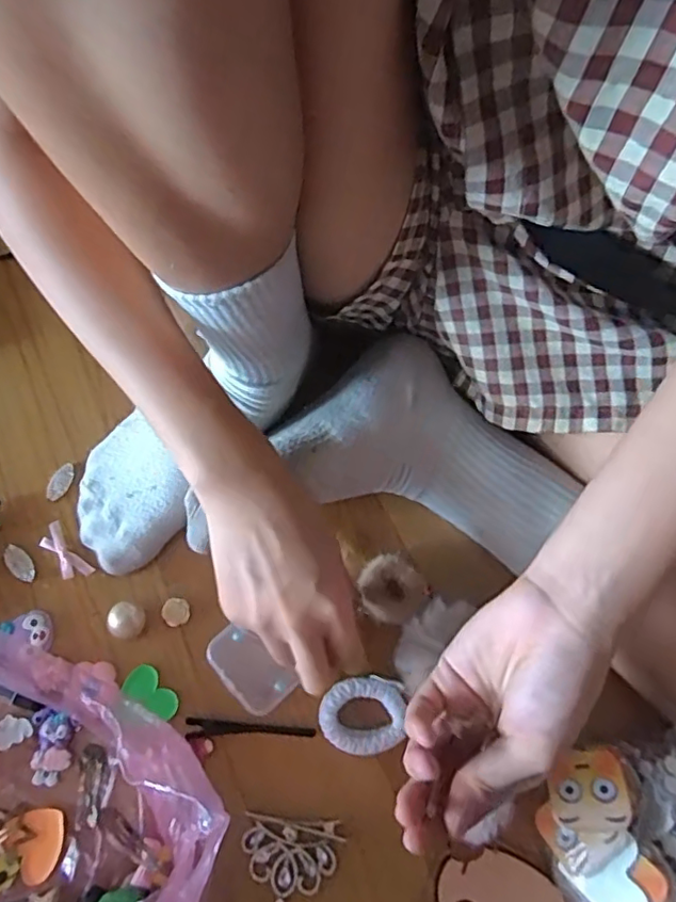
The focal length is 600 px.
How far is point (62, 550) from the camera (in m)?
0.413
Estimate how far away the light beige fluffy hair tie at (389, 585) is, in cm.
40.3
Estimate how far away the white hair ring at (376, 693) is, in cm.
36.8
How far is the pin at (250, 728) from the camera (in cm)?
37.0
